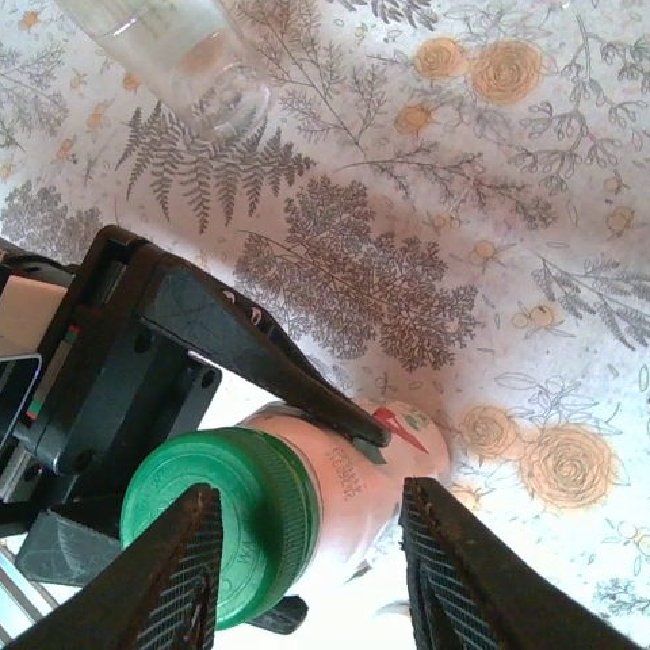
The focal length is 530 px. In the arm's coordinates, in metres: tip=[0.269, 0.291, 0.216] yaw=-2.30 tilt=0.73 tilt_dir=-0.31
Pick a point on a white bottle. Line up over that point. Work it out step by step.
White bottle: at (309, 508)
Going straight down, the gripper lands at: (372, 482)
Offset right in the picture ≈ -0.007 m
Offset up in the picture ≈ -0.003 m
Picture right, in the arm's axes = (cos(yaw), sin(yaw)) = (cos(-2.30), sin(-2.30)) = (-0.666, -0.746)
Picture up, in the arm's axes = (-sin(yaw), cos(yaw)) = (0.746, -0.666)
Move = offset right × picture right + offset up × picture up = -0.007 × (-0.666, -0.746) + (-0.003) × (0.746, -0.666) = (0.002, 0.007) m
Goal = tip + move = (0.269, 0.291) + (0.002, 0.007) = (0.271, 0.298) m
Distance to move = √(0.002² + 0.007²) = 0.007 m
Lined up before moving (within 0.02 m)? 0.007 < 0.02, so yes
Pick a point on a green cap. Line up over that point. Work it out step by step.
Green cap: at (270, 511)
Going straight down, the gripper lands at: (372, 482)
Offset right in the picture ≈ -0.010 m
Offset up in the picture ≈ -0.002 m
Picture right, in the arm's axes = (cos(yaw), sin(yaw)) = (cos(-2.30), sin(-2.30)) = (-0.666, -0.746)
Picture up, in the arm's axes = (-sin(yaw), cos(yaw)) = (0.746, -0.666)
Move = offset right × picture right + offset up × picture up = -0.010 × (-0.666, -0.746) + (-0.002) × (0.746, -0.666) = (0.005, 0.009) m
Goal = tip + move = (0.269, 0.291) + (0.005, 0.009) = (0.274, 0.300) m
Distance to move = √(0.005² + 0.009²) = 0.010 m
Lined up before moving (within 0.02 m)? 0.010 < 0.02, so yes
